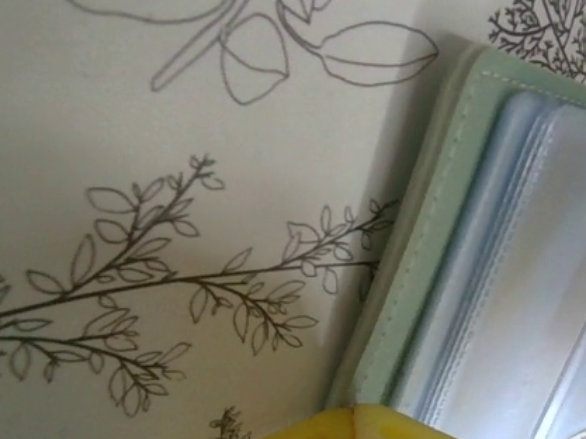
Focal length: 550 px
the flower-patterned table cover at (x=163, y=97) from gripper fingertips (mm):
64
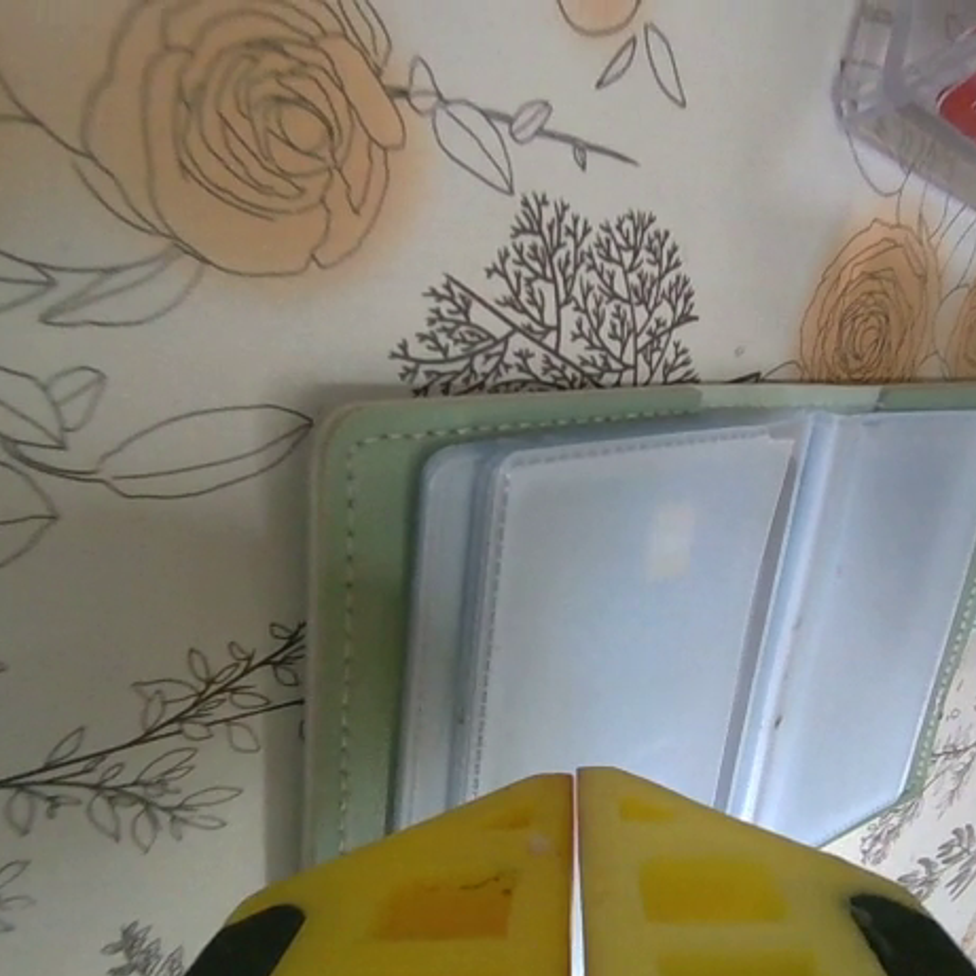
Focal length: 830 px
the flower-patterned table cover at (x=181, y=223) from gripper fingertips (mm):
73
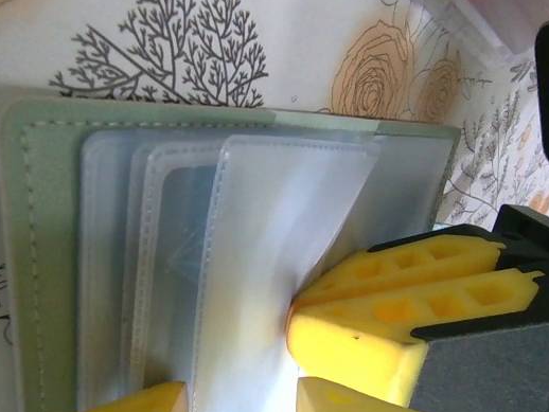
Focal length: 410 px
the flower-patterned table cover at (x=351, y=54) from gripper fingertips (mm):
90
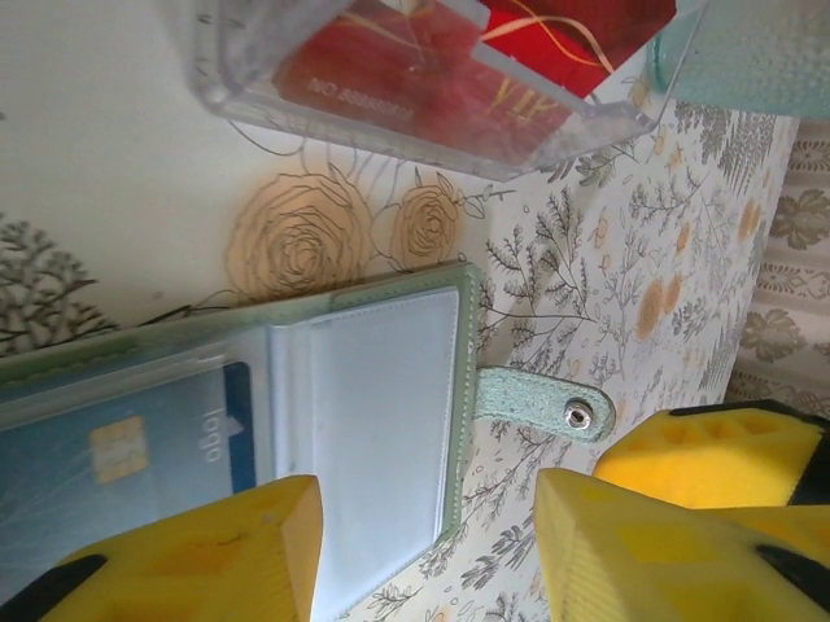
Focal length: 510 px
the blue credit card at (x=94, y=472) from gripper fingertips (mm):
59
